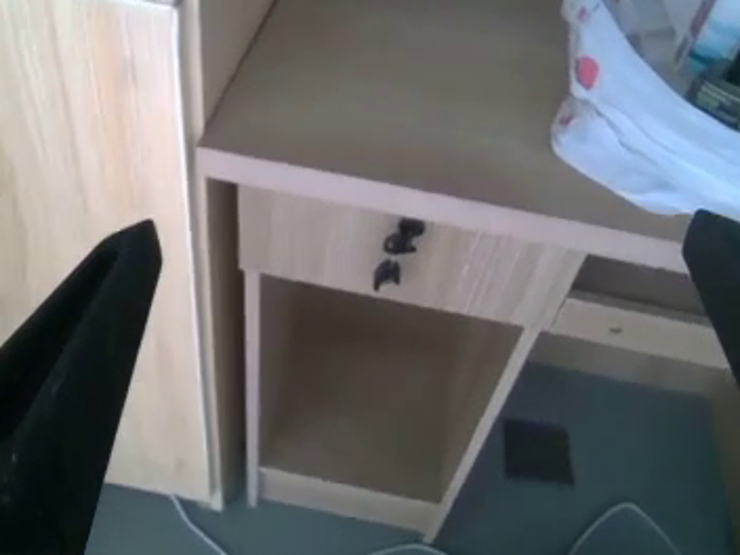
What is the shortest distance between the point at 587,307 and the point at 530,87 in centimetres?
18.6

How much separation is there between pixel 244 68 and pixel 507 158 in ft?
0.702

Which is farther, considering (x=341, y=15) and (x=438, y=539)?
(x=438, y=539)

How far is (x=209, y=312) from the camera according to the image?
601 mm

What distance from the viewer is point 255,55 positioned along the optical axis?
0.551 meters

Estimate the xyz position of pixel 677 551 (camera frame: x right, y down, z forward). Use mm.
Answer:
(411, 367, 948)

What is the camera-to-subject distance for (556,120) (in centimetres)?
52.7

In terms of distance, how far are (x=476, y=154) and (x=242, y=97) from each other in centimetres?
17.8

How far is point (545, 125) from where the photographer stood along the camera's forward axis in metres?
0.543

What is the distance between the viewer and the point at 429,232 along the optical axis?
0.511m

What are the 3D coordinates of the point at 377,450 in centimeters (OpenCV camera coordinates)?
(0.8, 21.7, 87.7)

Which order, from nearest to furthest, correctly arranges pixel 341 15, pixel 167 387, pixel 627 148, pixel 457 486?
pixel 627 148
pixel 341 15
pixel 167 387
pixel 457 486

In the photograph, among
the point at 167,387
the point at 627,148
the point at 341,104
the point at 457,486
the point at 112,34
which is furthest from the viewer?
the point at 457,486

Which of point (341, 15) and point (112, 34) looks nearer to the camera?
point (112, 34)

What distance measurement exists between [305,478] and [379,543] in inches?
5.79

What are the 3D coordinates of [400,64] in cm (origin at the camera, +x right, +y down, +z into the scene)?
(2.4, -17.6, 57.2)

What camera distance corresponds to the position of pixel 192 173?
1.620 ft

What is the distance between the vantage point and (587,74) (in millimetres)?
484

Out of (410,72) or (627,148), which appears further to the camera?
(410,72)

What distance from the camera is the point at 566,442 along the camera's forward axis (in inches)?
40.13

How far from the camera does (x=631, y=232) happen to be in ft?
1.566

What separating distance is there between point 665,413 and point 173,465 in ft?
2.394

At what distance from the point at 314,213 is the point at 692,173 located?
25.7cm
